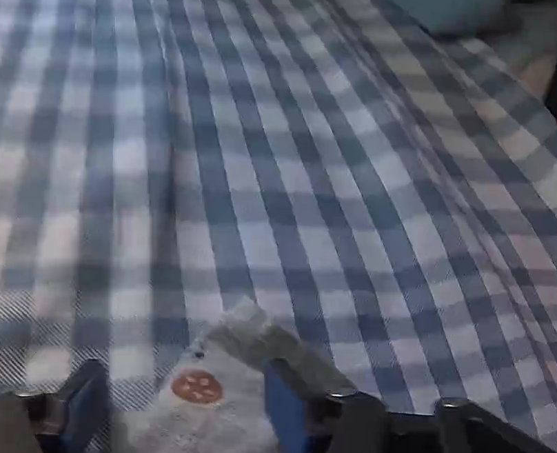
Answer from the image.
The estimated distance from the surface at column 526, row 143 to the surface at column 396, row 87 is 11.7 centimetres.
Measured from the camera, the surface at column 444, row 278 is 25.1 centimetres away.
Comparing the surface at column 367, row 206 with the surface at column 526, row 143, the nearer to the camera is the surface at column 367, row 206.
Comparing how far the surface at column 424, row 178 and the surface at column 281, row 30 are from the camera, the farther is the surface at column 281, row 30.
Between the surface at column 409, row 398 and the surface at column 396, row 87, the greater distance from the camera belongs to the surface at column 396, row 87.
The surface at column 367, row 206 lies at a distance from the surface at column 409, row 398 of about 11.0 centimetres.
